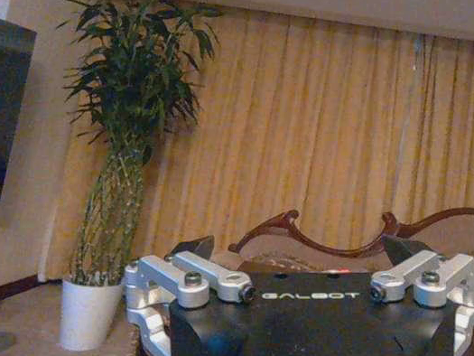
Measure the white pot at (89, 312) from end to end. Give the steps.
Physical span ≈ 34.0 cm
Edge pixels: (87, 349), (92, 286)
Span in the image = √((92 − 87)² + (349 − 286)²) = 63 px
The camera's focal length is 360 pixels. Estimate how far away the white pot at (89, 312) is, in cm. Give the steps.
Depth = focal length × physical span / span in the image = 360 × 34.0 / 63 = 194.3 cm
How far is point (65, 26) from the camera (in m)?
2.492
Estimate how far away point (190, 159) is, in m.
2.683
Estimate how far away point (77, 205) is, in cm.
265.5
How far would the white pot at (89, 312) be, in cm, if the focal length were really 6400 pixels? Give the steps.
Depth = focal length × physical span / span in the image = 6400 × 34.0 / 63 = 3454.0 cm
